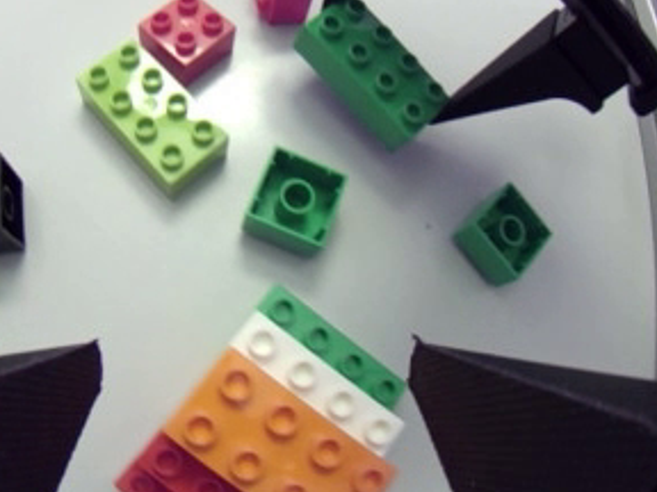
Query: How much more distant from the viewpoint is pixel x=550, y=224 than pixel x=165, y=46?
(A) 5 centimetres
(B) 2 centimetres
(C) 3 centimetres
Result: A
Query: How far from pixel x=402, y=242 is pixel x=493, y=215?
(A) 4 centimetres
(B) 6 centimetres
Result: A
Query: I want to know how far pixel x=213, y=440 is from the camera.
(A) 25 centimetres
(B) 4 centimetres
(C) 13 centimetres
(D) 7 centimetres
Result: C
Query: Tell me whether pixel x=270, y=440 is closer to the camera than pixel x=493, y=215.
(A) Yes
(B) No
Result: A
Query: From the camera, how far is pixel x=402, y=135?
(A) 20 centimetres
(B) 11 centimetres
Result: A
